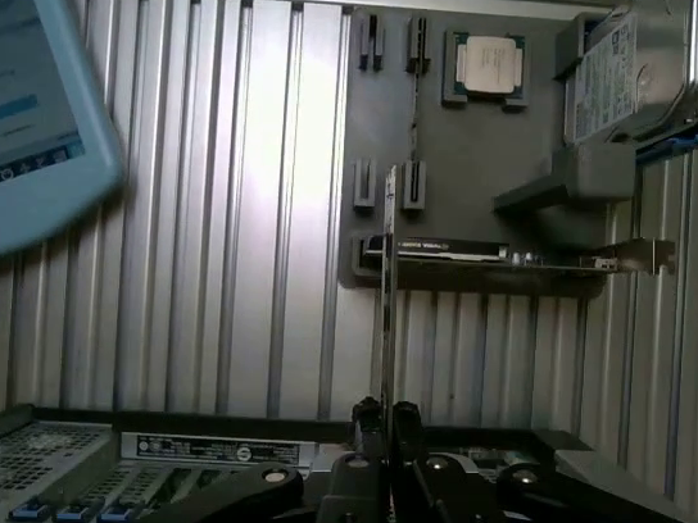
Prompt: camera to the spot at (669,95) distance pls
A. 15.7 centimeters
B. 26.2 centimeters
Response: B

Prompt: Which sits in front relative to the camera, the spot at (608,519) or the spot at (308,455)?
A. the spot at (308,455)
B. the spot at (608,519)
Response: B

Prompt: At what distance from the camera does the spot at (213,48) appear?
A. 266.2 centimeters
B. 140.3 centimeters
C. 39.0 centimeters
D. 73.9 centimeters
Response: C

